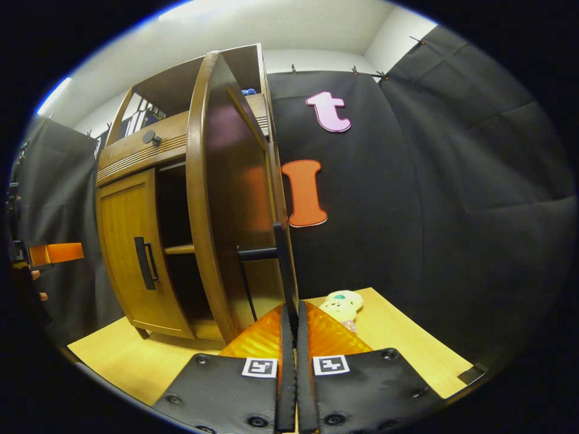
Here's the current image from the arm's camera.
- Is distance camera to the surface at [154, 224] smaller than 34 in? True or false?
= true
- Distance of the surface at [411, 203] from camera < 19 in? True or false?
= false
- Which sits further from the lens, the surface at [357, 231] or the surface at [319, 360]?
= surface at [357, 231]
- Measure the straight-line distance from the surface at [434, 304] to the surface at [357, 231]. Answer in inches. Leave out the unit.
= 24.5
- depth of the surface at [400, 194]
Answer in inches. Leave out the unit.
= 32.8
- Guess how far the surface at [336, 278] is from the lens. Answer in inches. Leave out the unit.
= 34.4
- So how far away from us is the surface at [434, 304] in this picture? Answer in inches. Leave out the unit.
= 26.3
